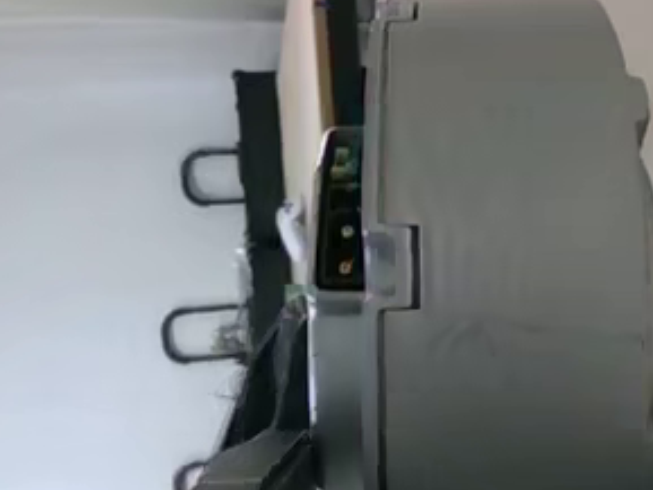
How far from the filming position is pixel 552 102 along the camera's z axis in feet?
0.315

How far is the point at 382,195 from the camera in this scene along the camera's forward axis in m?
0.091

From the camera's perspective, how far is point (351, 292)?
0.095 metres

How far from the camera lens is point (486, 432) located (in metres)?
0.084

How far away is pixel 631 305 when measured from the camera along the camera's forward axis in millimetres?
85

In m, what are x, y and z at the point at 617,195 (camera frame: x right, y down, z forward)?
(0.029, -0.005, 0.089)

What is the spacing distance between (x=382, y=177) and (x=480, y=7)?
32 millimetres

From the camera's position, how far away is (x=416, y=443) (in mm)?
85

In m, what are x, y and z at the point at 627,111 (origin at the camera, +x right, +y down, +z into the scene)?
(0.032, -0.014, 0.095)

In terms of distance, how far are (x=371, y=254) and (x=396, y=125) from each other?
16mm

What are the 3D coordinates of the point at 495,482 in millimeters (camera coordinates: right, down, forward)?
(17, 23, 85)

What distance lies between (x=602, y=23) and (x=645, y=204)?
27mm

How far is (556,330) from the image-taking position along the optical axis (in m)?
0.085

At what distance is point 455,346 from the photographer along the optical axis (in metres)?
0.085

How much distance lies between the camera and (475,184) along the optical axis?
0.091m

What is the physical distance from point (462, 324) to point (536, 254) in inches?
0.40
